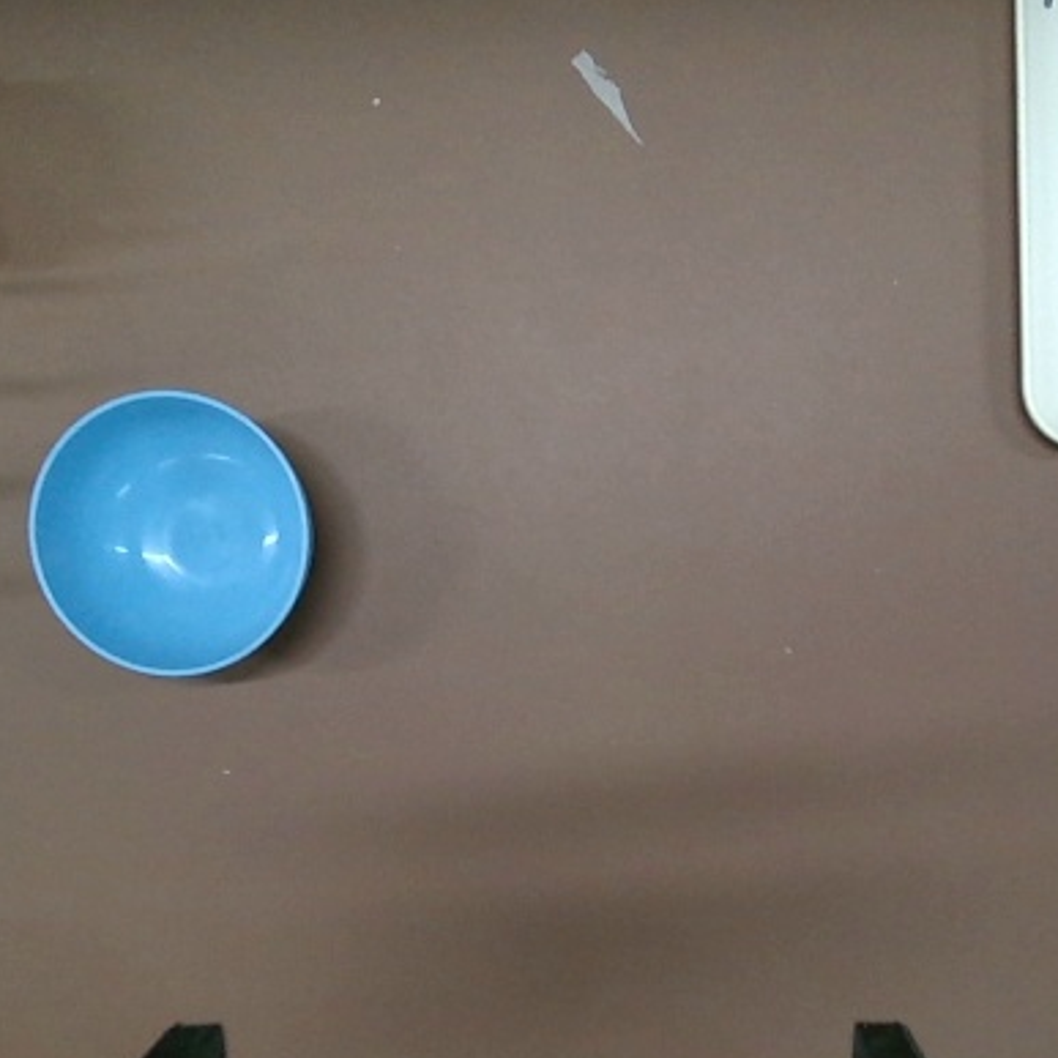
Looking through the camera, the blue bowl is about 54.0cm away.
From the image, the width of the blue bowl is estimated at 13.1cm.
